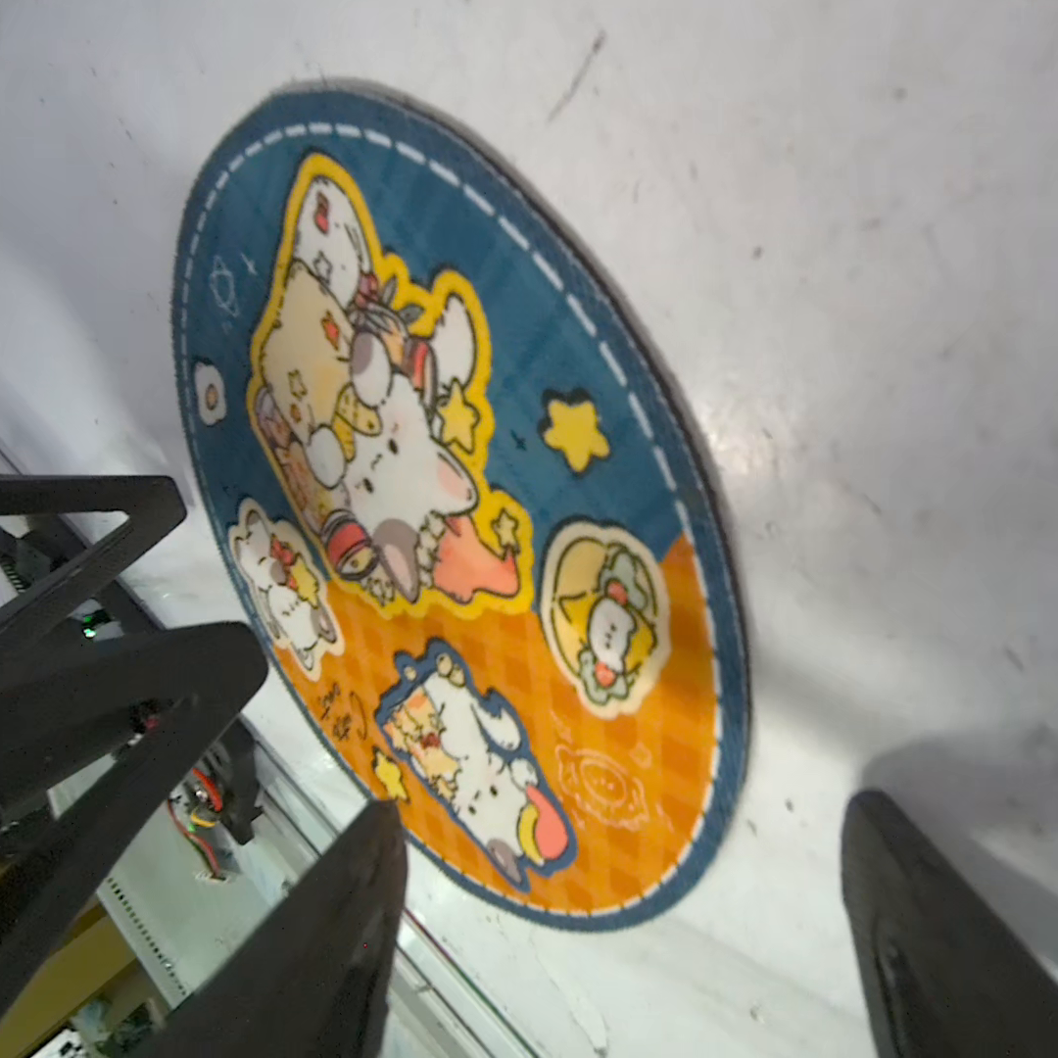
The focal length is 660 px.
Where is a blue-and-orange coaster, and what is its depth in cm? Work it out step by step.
Position in the image: (456, 488)
Opposite edges: (262, 105), (659, 912)
Size in the image = √((659 - 262)² + (912 - 105)²) = 899 px
Actual size ≈ 16.5 cm
Distance from the camera = focal length · actual size / size in the image = 660 · 16.5 / 899 = 12.1 cm
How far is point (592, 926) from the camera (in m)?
0.15
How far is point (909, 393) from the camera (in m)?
0.07
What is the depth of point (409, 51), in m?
0.10
